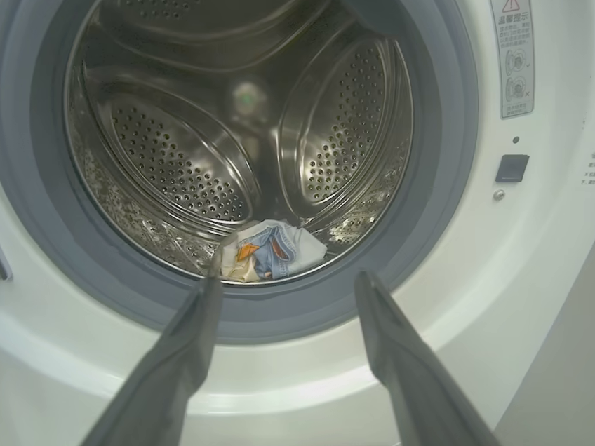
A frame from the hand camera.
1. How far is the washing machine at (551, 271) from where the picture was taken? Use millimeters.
298 mm.
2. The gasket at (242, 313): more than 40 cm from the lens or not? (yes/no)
No.
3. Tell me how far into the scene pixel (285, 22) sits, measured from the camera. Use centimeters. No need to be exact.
50 cm.
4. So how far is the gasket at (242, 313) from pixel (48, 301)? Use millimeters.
162 mm.
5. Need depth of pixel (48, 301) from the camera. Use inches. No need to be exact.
11 in.
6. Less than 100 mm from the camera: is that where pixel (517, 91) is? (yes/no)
No.
